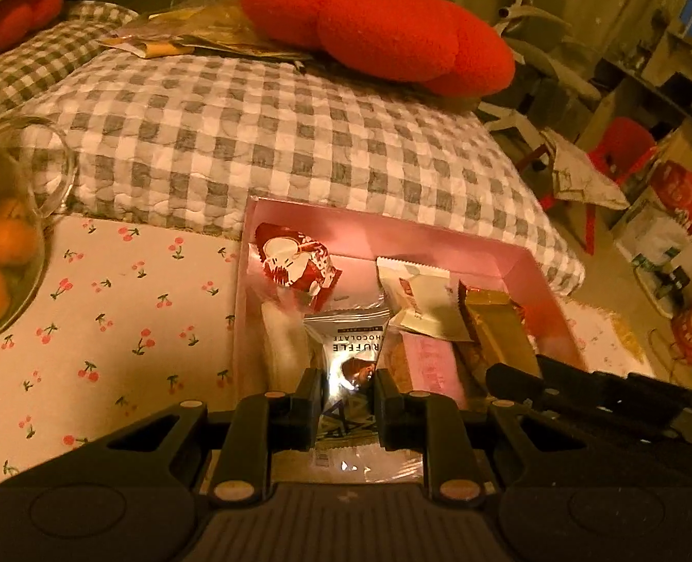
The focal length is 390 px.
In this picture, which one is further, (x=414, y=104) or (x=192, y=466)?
(x=414, y=104)

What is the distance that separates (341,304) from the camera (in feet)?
0.882

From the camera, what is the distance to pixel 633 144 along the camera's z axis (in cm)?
102.1

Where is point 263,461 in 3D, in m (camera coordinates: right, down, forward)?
(-0.016, 0.035, 0.068)

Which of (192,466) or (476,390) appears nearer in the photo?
(192,466)

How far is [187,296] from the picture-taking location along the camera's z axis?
0.806 ft

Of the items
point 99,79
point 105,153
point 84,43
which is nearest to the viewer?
point 105,153

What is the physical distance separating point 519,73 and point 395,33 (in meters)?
1.703

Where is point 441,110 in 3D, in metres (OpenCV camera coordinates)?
(0.119, -0.214, 0.437)

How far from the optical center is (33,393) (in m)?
0.165

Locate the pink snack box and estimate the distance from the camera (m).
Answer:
(375,227), 0.297 m

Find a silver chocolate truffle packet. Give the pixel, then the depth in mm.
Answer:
[349, 345], 154 mm

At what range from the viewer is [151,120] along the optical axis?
251mm

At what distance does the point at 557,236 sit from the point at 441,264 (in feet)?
0.525

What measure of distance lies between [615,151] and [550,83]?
28.68 inches

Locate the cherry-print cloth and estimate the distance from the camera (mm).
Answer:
(107, 330), 210 mm

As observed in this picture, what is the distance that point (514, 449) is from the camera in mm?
70

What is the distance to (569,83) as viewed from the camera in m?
1.258

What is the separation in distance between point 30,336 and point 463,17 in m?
0.508

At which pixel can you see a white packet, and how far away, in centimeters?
(421, 294), 28.4 centimeters

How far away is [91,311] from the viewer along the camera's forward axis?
21.3 centimetres
